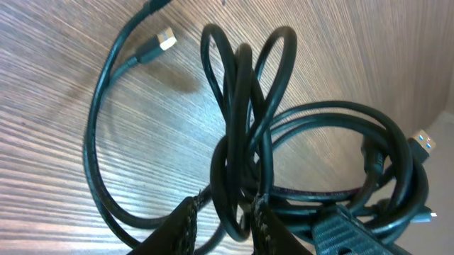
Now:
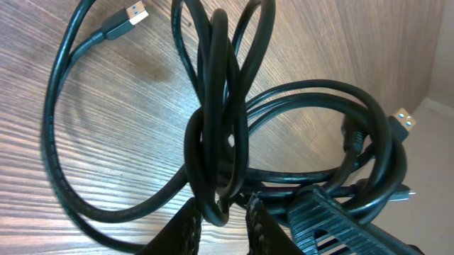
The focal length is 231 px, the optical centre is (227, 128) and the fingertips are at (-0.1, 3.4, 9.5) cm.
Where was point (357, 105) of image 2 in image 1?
[377, 126]
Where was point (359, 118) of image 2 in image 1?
[379, 140]
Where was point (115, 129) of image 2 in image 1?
[141, 142]
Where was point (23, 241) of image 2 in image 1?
[53, 246]
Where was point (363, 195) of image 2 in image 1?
[386, 216]
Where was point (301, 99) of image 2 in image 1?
[322, 119]
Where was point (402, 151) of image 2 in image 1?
[423, 174]
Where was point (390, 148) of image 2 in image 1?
[411, 170]
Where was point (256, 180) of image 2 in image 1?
[281, 198]
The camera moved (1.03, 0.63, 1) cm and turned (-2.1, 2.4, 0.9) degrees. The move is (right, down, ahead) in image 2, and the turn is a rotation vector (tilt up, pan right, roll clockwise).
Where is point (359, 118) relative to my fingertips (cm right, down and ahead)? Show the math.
Match in image 1: (379, 140)
Lens distortion: small
Corrected for the turn = (379, 140) rotated by (2.1, -2.4, -0.9) degrees = (365, 129)
Disparity in y = 129 - 118 = 11 px
Pixels from centre = 129 - 128 = 1 px
Depth = (focal length * move down - pixels from centre * move ahead) / disparity = (231 * 0.63 - 1 * 1) / 11 = (145.53 - 1) / 11 = 144.53 / 11 = 13.1 cm
Right of the camera = (x - centre x) * depth / focal length = (359 - 227) * 13.1 / 231 = 7.5 cm
Down from the camera = (y - centre y) * depth / focal length = (118 - 128) * 13.1 / 231 = -0.6 cm
From the fingertips = (right, down, depth) - fingertips = (7.5, -0.6, 13.1) - (-0.1, 3.4, 9.5) = (7.6, -4.0, 3.6) cm
Between the fingers? no
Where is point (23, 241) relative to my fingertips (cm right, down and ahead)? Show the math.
Match in image 1: (53, 246)
Lens distortion: small
Corrected for the turn = (53, 246) rotated by (2.1, -2.4, -0.9) degrees = (43, 242)
Disparity in x = 43 - 23 = 20 px
Pixels from centre = 43 - 227 = -184 px
Depth = (focal length * move right - pixels from centre * move ahead) / disparity = (231 * 1.03 - (-184) * 1) / 20 = (237.93 - (-184)) / 20 = 421.93 / 20 = 21.1 cm
Right of the camera ≈ -18.8 cm
Down from the camera ≈ 10.5 cm
From the fingertips = (right, down, depth) - fingertips = (-18.8, 10.5, 21.1) - (-0.1, 3.4, 9.5) = (-18.7, 7.1, 11.6) cm
Between the fingers? no
